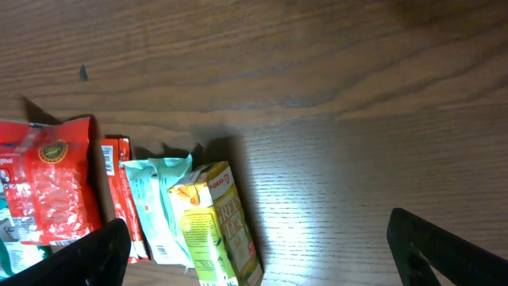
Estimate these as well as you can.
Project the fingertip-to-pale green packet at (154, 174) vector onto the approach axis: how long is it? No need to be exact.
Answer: Roughly 0.14 meters.
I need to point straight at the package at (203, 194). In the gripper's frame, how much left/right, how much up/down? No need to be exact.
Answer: The sideways and vertical offset from the gripper's axis to the package at (203, 194) is 0.04 meters to the left and 0.05 meters down.
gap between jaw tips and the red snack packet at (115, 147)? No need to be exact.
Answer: Approximately 0.24 meters.
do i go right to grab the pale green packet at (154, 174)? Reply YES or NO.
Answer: NO.
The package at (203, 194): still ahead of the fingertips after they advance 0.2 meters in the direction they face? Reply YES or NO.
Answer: NO.
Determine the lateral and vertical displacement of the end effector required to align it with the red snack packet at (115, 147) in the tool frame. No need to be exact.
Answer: Go 0.15 meters to the left and 0.05 meters down.
